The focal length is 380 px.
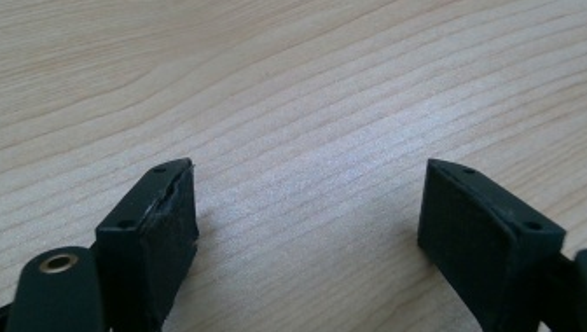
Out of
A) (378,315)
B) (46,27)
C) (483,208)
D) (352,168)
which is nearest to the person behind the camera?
(483,208)

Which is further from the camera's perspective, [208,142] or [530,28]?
[530,28]

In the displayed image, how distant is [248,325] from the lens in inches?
3.73

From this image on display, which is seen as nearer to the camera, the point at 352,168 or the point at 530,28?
the point at 352,168

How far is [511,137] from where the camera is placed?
0.13 meters

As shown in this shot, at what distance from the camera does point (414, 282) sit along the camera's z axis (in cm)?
10.3

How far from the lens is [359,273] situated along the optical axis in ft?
0.34

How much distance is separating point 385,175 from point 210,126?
5.8 centimetres

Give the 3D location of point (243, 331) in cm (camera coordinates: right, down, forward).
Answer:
(-1.3, 4.1, 9.4)

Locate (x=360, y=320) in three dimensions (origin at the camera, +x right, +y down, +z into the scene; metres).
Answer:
(0.017, 0.039, 0.097)

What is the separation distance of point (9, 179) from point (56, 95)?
0.03m

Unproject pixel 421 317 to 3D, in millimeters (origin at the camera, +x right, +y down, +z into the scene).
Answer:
(32, 38, 98)

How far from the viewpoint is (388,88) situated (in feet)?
0.45

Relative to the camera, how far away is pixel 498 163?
0.401 feet

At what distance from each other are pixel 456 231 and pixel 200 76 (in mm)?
98

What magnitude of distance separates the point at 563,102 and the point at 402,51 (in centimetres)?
5.7

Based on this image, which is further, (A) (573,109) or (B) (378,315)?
(A) (573,109)

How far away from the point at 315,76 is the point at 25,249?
10.6cm

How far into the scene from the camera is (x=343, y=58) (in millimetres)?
142

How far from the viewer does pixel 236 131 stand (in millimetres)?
123

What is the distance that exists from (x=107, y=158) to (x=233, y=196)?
43mm

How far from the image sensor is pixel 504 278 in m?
0.07

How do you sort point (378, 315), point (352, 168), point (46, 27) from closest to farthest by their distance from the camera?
point (378, 315) → point (352, 168) → point (46, 27)
